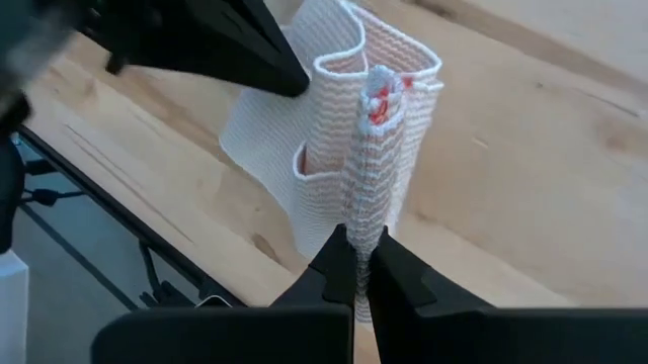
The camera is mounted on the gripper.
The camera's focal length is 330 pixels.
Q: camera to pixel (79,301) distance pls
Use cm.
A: 200 centimetres or so.
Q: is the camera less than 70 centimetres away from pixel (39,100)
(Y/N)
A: Y
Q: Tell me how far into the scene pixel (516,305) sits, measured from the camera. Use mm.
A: It's roughly 167 millimetres from the lens.
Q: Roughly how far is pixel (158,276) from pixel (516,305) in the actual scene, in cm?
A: Best guess: 26 centimetres.
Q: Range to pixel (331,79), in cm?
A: Roughly 13 centimetres.
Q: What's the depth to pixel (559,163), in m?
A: 0.15 metres or so.
